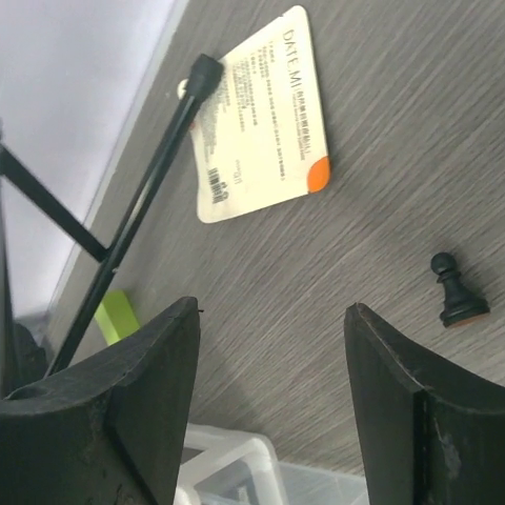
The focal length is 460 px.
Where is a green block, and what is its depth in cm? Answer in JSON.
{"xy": [116, 318], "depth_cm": 40.4}
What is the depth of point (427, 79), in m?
0.201
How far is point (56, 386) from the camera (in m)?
0.078
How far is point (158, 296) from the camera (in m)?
0.384
